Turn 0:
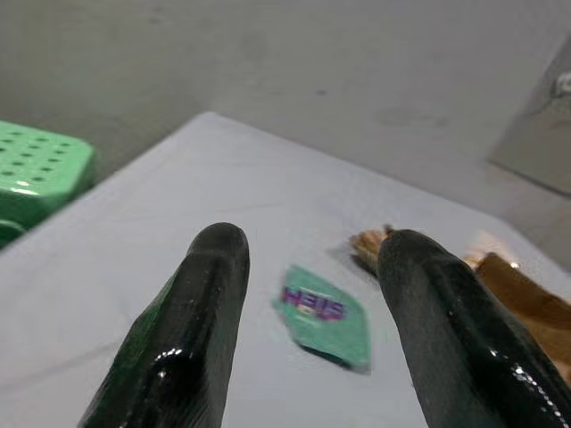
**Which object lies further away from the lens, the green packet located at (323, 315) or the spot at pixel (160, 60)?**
That's the spot at pixel (160, 60).

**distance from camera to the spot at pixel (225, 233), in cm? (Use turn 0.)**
Depth: 9.5 centimeters.

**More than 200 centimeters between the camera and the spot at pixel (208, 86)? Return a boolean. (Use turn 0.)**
False

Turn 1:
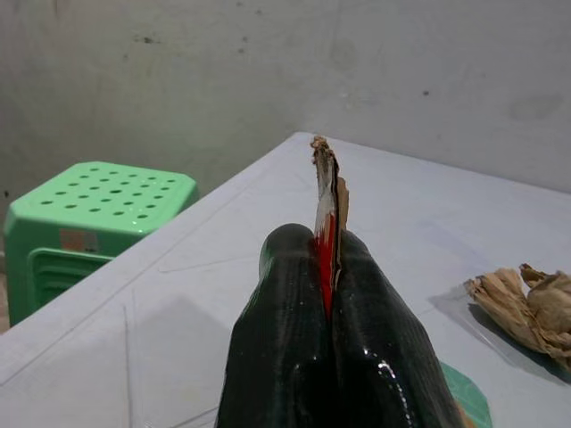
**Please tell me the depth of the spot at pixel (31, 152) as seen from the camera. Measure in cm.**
Roughly 92.9 centimeters.

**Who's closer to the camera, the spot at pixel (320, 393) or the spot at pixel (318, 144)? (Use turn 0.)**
The spot at pixel (320, 393), by the look of it.

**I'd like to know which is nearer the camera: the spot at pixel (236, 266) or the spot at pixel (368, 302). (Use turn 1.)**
It's the spot at pixel (368, 302).

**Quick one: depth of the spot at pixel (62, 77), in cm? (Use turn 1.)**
84.1 centimeters or so.

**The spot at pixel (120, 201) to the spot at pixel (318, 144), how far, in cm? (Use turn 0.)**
About 63.1 centimeters, straight-line.

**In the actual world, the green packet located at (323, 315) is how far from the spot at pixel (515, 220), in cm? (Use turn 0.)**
91.5 centimeters or so.

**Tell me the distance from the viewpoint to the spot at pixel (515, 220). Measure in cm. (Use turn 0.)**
It's 97.2 centimeters away.

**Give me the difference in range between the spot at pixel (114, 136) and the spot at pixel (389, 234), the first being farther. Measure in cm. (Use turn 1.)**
That's about 48.8 centimeters.

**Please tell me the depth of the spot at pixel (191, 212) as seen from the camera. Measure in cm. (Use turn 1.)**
Roughly 34.0 centimeters.

